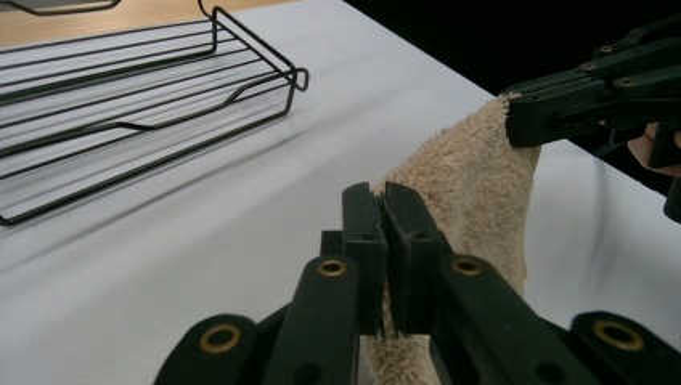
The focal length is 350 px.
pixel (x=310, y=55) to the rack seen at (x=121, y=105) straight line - 19.6 cm
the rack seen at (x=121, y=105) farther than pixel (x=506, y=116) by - 10.9 cm
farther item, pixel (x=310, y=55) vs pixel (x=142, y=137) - Pixel (x=310, y=55)
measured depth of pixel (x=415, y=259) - 7.6 cm
